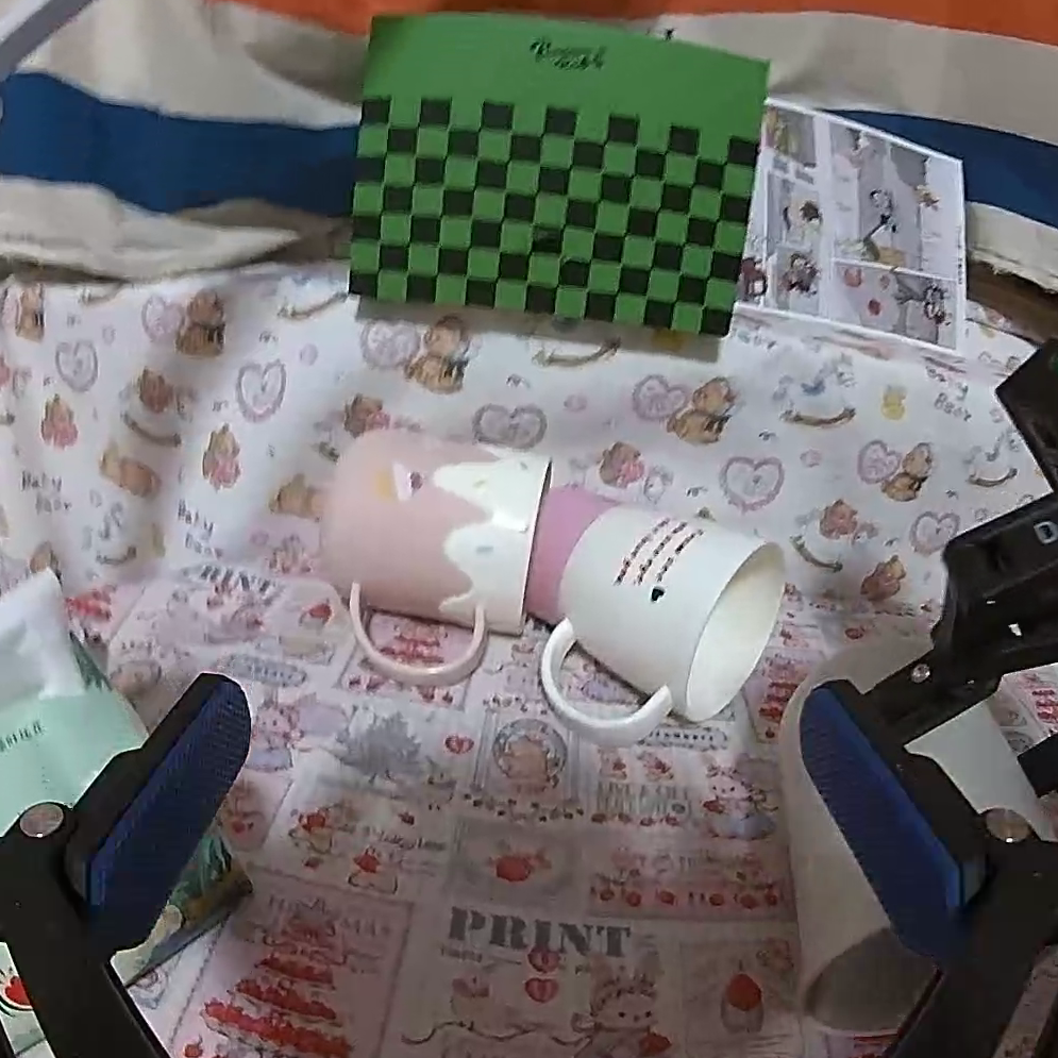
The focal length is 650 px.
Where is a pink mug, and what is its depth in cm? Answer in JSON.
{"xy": [425, 523], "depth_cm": 26.2}
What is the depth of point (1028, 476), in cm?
31.7
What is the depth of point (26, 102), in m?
0.230
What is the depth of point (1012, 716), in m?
0.257
